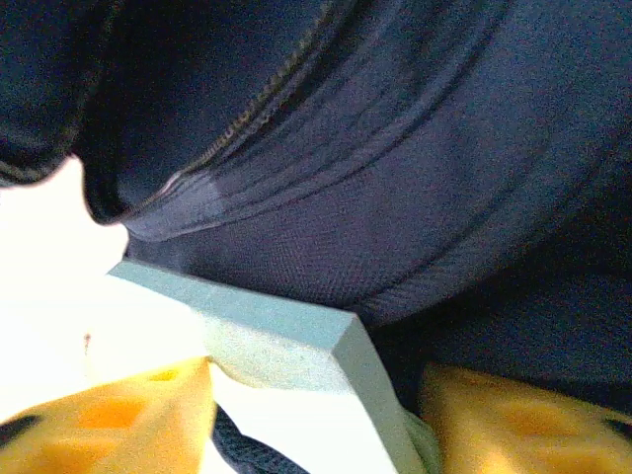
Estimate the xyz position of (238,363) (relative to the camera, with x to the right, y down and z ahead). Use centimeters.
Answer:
(-1.7, 2.8, 8.5)

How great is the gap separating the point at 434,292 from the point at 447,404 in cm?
2.3

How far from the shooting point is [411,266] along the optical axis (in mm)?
67

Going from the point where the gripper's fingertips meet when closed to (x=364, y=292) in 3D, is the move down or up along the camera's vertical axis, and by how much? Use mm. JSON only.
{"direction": "up", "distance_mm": 23}

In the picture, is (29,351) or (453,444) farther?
(29,351)

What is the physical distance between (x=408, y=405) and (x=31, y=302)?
749mm

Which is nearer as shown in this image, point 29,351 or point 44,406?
point 44,406

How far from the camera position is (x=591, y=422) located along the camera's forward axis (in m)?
0.062

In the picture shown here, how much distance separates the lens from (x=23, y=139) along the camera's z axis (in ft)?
0.522

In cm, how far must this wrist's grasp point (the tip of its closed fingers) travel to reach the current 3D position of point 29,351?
76.7

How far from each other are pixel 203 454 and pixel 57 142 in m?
0.160

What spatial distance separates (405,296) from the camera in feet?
0.221

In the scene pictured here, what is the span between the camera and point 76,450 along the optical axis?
0.059 metres

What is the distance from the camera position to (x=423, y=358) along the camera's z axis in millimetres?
86

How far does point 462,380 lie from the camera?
3.06 inches

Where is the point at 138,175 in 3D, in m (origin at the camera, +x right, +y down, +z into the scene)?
(-0.081, -0.029, 0.179)

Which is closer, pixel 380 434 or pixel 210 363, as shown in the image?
pixel 380 434

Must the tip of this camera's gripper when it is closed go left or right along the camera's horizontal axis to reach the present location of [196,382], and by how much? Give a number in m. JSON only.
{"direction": "left", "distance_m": 0.025}

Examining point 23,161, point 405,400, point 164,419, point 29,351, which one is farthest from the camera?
point 29,351

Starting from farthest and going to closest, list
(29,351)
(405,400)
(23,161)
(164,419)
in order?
(29,351), (23,161), (405,400), (164,419)

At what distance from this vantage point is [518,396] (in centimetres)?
7.1

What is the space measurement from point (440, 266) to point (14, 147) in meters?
0.175

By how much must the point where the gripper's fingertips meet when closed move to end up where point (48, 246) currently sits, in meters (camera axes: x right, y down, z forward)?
(-0.445, -0.018, 0.549)

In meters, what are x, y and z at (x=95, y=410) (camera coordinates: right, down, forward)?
(-0.038, 0.030, 0.067)

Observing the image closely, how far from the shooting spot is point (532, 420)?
0.069 metres
